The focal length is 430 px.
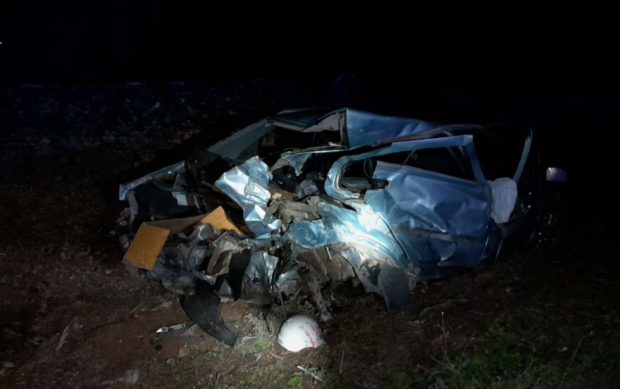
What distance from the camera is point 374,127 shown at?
121 inches

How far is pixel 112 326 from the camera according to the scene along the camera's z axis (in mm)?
2977

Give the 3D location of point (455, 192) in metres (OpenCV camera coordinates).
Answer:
(0.99, -0.01, 2.91)

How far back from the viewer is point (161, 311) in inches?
123

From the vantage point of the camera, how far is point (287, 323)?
2873mm

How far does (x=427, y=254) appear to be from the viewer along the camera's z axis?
3088 mm

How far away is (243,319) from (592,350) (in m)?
2.31

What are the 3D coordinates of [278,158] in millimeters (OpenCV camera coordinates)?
(-267, -312, 3652)

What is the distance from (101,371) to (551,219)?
3.57m

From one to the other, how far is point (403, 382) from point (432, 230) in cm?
101

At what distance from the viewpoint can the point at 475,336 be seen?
287 cm

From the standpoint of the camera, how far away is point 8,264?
3438 mm

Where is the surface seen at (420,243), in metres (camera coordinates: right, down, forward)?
(0.79, 0.35, 3.04)

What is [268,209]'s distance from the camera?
3.09m

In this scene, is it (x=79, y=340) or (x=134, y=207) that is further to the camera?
(x=134, y=207)

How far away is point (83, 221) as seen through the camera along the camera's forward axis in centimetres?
400

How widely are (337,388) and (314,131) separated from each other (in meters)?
1.79

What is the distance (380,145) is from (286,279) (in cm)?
119

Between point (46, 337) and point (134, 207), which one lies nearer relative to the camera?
point (46, 337)

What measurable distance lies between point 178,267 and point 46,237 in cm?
159
